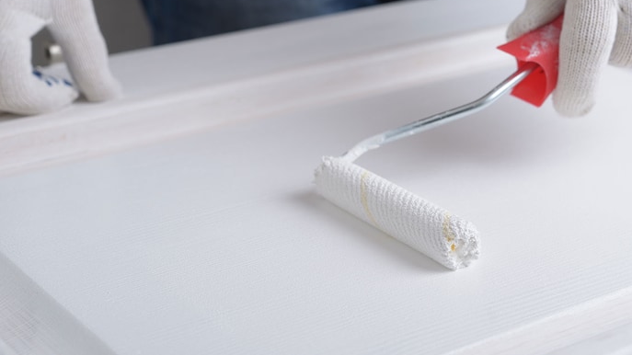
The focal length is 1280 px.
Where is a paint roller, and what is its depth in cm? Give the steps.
Location: (412, 207)
Edge pixels: (370, 223), (561, 25)
Apparent span = sqrt((561 - 370)^2 + (223 - 25)^2) = 275 px
True span ≈ 15.0 cm
Distance = focal length * true span / apparent span = 1280 * 15.0 / 275 = 69.8 cm
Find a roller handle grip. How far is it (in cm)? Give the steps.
Location: (540, 57)
Edge pixels: (531, 103), (542, 26)
Apparent span = sqrt((542 - 531)^2 + (103 - 26)^2) = 78 px
True span ≈ 4.6 cm
Distance = focal length * true span / apparent span = 1280 * 4.6 / 78 = 75.5 cm
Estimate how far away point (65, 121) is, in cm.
78.7
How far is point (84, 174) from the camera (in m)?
0.760
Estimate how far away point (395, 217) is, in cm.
67.2
